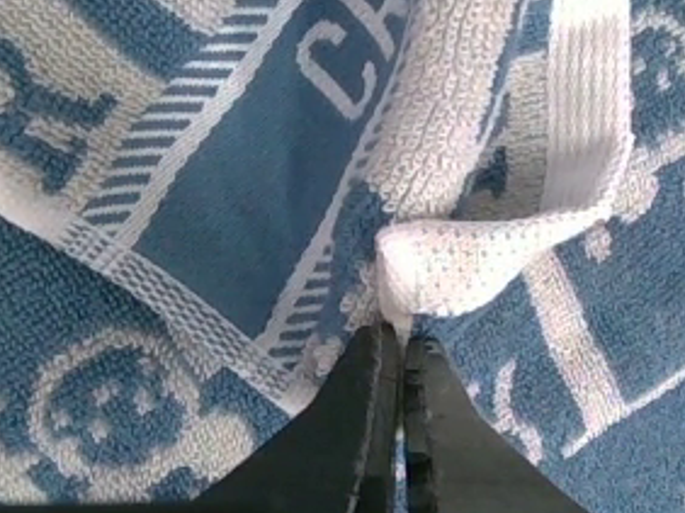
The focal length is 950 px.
(1) Verify: pixel 389,217 has smaller depth from the camera than pixel 644,392. Reply YES or NO.
Solution: YES
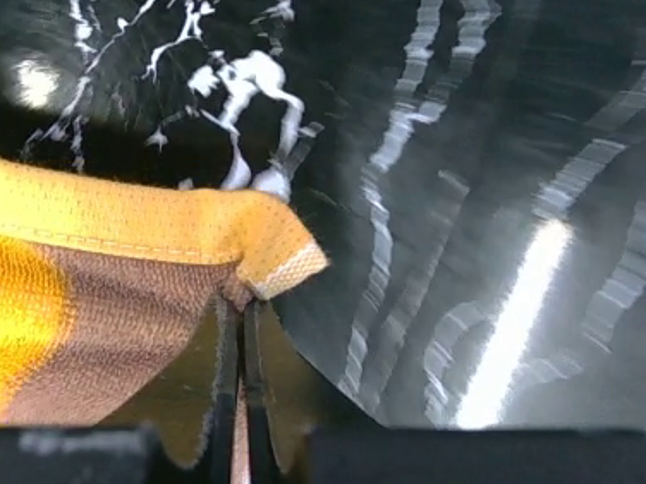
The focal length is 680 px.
(2) Verify: pixel 241,260 has smaller depth from the camera than pixel 337,66. Reply YES or NO.
Solution: YES
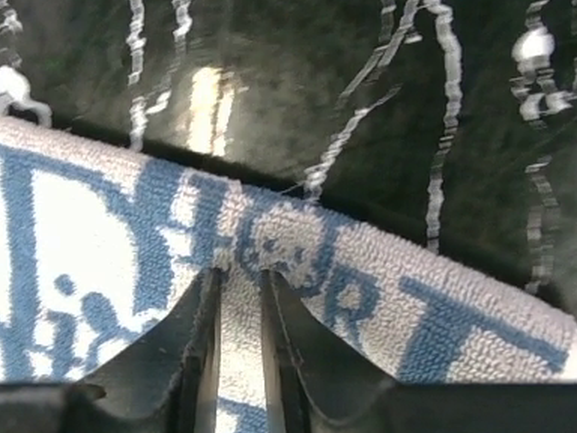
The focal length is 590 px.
(3) Verify: pixel 323,95 has smaller depth from the camera than pixel 48,364. Reply YES or NO.
Solution: YES
